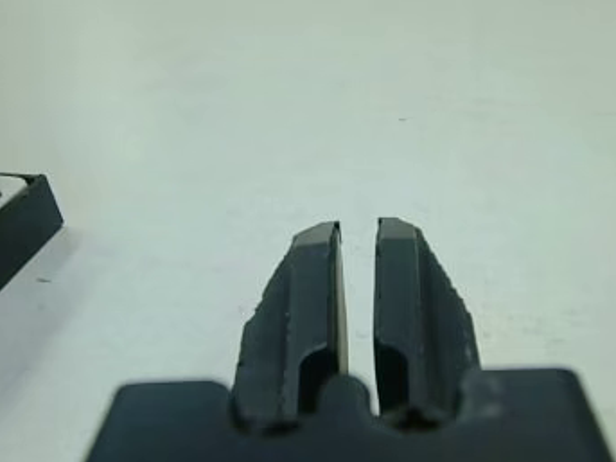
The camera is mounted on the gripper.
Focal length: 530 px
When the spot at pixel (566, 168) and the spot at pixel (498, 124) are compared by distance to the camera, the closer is the spot at pixel (566, 168).
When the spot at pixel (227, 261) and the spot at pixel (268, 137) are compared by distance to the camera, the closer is the spot at pixel (227, 261).
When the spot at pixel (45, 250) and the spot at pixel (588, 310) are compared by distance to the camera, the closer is the spot at pixel (588, 310).
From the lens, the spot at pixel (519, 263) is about 184 mm away.
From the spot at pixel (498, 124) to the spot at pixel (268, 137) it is 122 mm.
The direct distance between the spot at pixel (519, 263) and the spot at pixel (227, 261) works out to 105 mm.
